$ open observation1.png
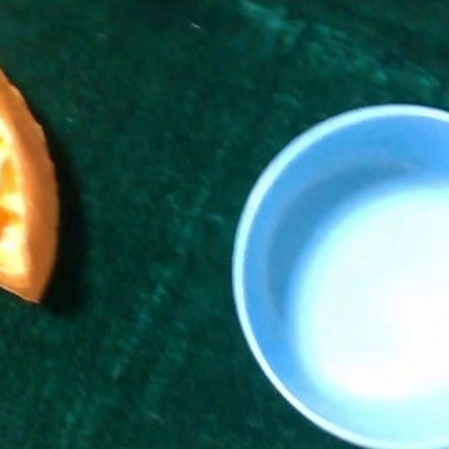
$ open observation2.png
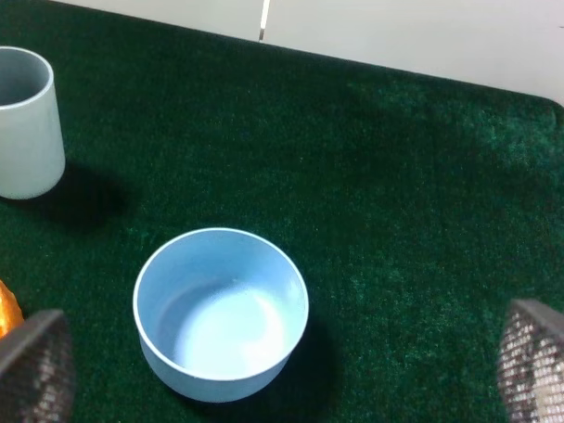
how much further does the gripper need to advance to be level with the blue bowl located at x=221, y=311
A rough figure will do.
259 mm

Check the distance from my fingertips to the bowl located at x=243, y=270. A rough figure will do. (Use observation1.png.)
143 mm

